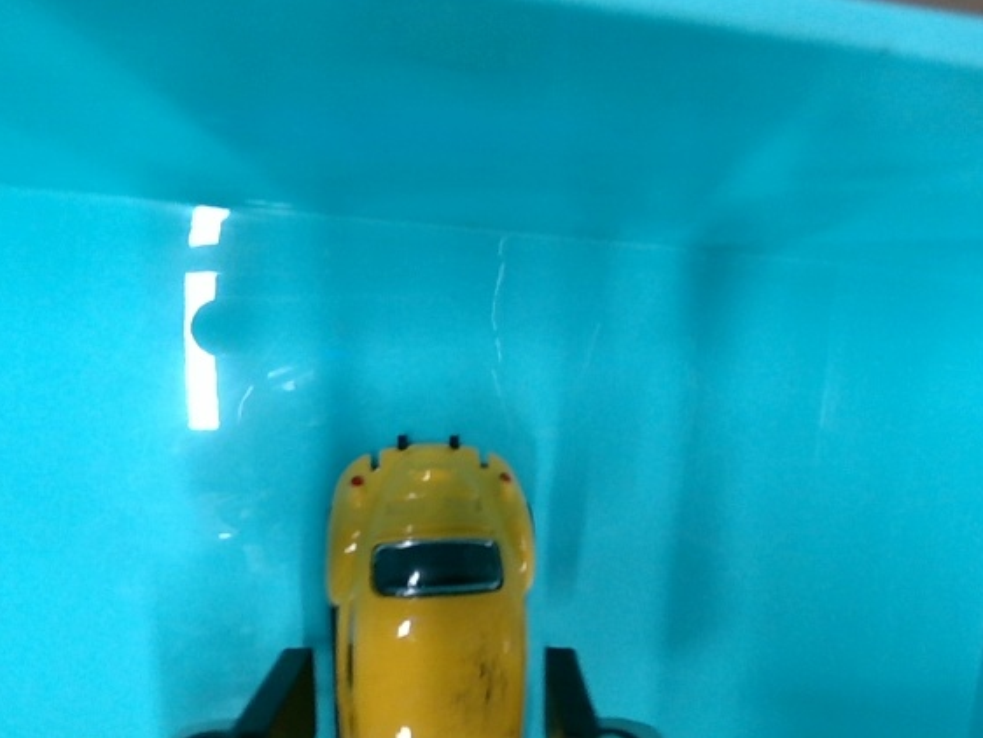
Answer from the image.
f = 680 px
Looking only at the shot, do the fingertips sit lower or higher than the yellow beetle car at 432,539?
Lower
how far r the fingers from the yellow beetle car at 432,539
About 4.8 centimeters
